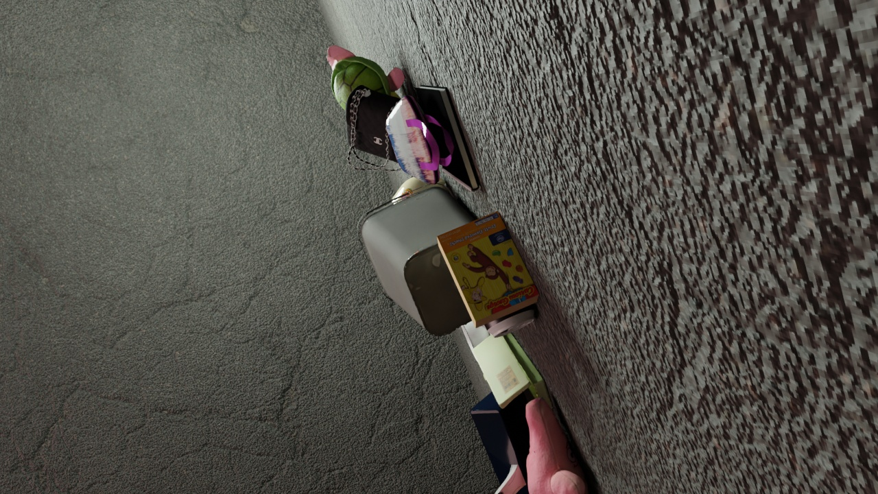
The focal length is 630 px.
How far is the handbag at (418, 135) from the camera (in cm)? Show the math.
Edge pixels: (390, 111), (449, 165)
True span ≈ 11.8 cm
Apparent span = √((449 - 390)² + (165 - 111)²) = 80 px
Depth = focal length × true span / apparent span = 630 × 11.8 / 80 = 92.9 cm
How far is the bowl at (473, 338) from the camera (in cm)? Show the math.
Edge pixels: (469, 321), (480, 343)
True span ≈ 5.6 cm
Apparent span = √((480 - 469)² + (343 - 321)²) = 25 px
Depth = focal length × true span / apparent span = 630 × 5.6 / 25 = 141.1 cm
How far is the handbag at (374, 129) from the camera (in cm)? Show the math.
Edge pixels: (364, 86), (364, 170)
True span ≈ 14.9 cm
Apparent span = 170 - 86 = 84 px
Depth = focal length × true span / apparent span = 630 × 14.9 / 84 = 111.8 cm
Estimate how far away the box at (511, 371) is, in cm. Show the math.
Edge pixels: (473, 348), (550, 404)
True span ≈ 17.1 cm
Apparent span = √((550 - 473)² + (404 - 348)²) = 95 px
Depth = focal length × true span / apparent span = 630 × 17.1 / 95 = 113.4 cm
